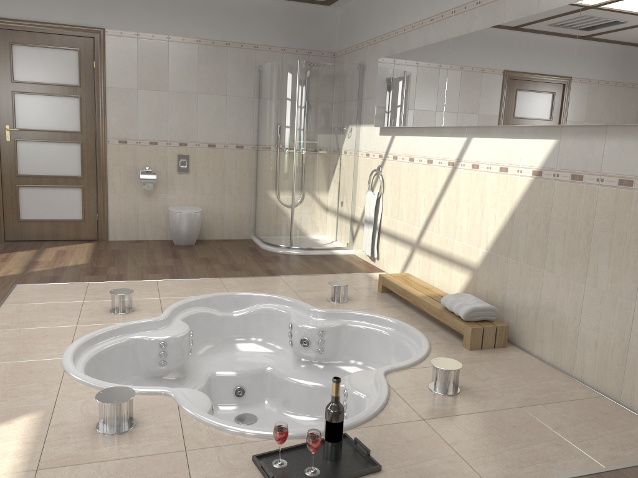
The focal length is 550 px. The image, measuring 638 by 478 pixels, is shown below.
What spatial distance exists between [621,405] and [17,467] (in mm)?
2560

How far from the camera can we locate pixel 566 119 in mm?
2823

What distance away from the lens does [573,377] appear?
114 inches

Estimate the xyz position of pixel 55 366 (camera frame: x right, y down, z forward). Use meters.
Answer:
(-1.30, 0.63, 2.72)

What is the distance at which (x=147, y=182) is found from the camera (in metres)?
5.71

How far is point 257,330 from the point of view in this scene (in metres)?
4.07

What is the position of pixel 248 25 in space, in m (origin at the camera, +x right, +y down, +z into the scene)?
(-0.75, -2.28, 5.88)

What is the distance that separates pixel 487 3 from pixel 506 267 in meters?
1.71

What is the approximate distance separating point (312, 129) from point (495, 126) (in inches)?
89.9

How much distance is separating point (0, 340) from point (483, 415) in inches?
100

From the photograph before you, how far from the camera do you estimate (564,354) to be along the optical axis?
2965 millimetres

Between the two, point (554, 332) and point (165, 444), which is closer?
point (165, 444)

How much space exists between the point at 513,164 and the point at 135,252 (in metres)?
3.62

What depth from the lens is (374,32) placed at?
5224 mm

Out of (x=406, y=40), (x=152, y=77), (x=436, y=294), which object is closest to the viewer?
(x=436, y=294)

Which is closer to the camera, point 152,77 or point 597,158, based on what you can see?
point 597,158

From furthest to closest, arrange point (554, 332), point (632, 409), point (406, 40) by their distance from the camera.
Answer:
1. point (406, 40)
2. point (554, 332)
3. point (632, 409)

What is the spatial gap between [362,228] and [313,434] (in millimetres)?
3720

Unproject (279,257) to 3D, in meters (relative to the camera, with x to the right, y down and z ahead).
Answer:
(-0.39, 0.18, 5.44)

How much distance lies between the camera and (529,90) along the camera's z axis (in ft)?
10.1

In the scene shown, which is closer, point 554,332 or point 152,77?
point 554,332

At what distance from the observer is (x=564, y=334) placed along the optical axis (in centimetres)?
296

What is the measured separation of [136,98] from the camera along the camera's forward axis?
5.66 meters
